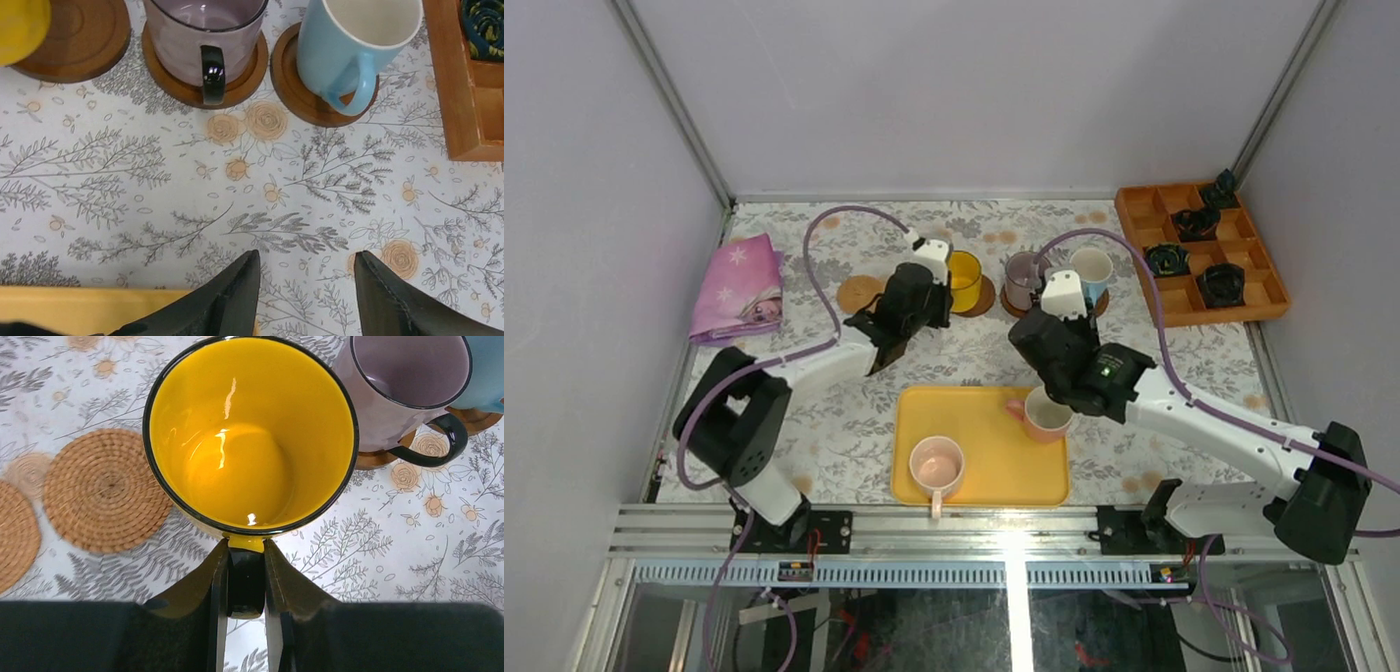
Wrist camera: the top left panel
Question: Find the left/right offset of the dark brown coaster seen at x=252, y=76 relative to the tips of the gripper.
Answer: Left 5.2 centimeters

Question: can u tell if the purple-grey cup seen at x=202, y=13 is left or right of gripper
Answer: Left

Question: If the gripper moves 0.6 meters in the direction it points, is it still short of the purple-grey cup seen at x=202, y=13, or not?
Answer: No

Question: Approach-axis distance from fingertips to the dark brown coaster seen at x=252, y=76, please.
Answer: 23.6 centimeters

